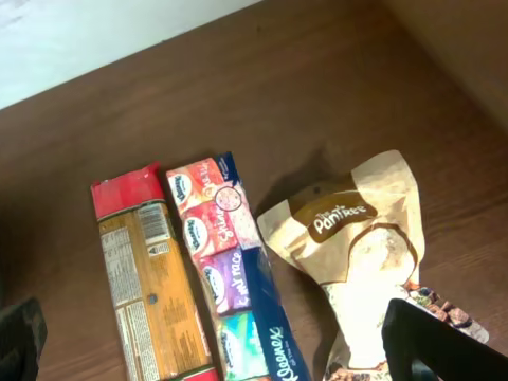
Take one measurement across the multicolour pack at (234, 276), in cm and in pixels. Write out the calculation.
Physical span ≈ 6.4 cm
Opposite edges: (203, 287), (269, 264)
Span in the image = √((269 - 203)² + (287 - 264)²) = 70 px
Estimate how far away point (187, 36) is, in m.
0.533
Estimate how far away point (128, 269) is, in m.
0.360
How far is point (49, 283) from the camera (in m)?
0.404
